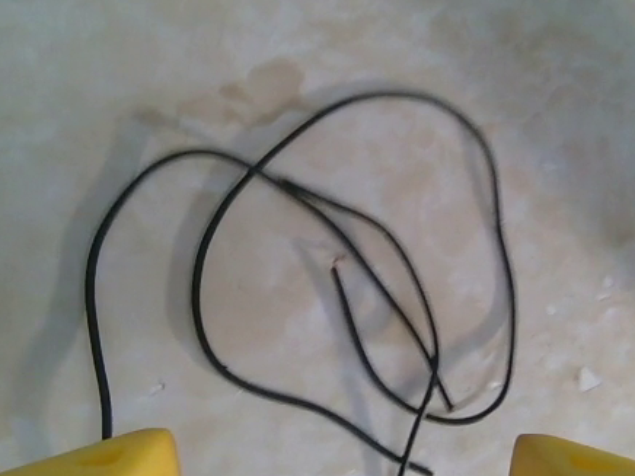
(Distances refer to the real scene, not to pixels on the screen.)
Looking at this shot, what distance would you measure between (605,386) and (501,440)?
7.6cm

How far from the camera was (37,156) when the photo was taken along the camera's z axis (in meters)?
0.205

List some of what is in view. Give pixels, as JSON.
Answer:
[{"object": "loose black cable", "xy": [386, 262]}]

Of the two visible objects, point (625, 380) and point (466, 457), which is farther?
point (625, 380)

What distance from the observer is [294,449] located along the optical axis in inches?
8.76

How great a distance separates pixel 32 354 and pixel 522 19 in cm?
29.3

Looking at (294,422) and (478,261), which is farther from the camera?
(478,261)

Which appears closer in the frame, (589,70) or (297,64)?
(297,64)

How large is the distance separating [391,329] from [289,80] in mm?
117

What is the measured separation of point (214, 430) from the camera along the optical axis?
21.2cm

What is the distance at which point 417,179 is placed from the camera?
26.9 centimetres

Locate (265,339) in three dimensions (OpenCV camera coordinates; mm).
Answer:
(-20, 40, 226)

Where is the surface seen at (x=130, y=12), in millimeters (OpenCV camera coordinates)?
(-73, -88, 228)

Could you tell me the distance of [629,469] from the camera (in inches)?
2.93

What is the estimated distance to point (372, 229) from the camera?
25.5 centimetres

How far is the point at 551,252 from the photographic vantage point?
29.7 cm

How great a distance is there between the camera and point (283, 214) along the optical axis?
0.783ft

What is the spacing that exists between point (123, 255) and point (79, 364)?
41 mm
